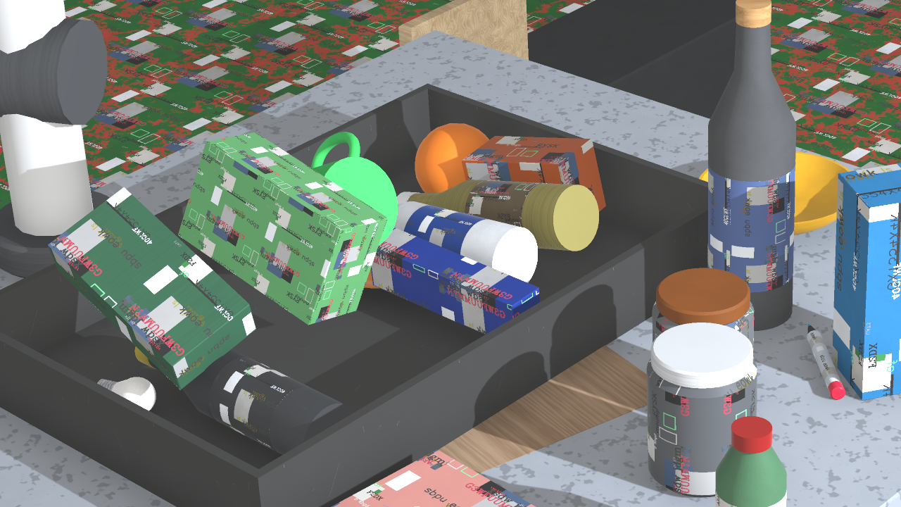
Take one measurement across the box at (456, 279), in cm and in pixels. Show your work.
Physical size: about 5.6 cm
Endpoints: (442, 315), (466, 257)
Apparent size = sqrt((466 - 442)^2 + (315 - 257)^2) = 63 px
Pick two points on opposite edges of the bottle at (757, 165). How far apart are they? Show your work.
Physical size: about 7.5 cm
Endpoints: (708, 165), (795, 165)
Apparent size = 795 - 708 = 87 px
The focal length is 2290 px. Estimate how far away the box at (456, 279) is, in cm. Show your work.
Distance from the camera = focal length * physical size / apparent size = 2290 * 5.6 / 63 = 203.6 cm
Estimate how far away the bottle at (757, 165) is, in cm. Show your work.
Distance from the camera = focal length * physical size / apparent size = 2290 * 7.5 / 87 = 197.4 cm
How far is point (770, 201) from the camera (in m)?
1.990
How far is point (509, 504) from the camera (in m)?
1.793
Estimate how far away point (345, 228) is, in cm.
194.0
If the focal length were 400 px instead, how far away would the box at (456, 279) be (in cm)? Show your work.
Distance from the camera = focal length * physical size / apparent size = 400 * 5.6 / 63 = 35.6 cm
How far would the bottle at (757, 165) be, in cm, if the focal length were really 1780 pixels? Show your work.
Distance from the camera = focal length * physical size / apparent size = 1780 * 7.5 / 87 = 153.4 cm
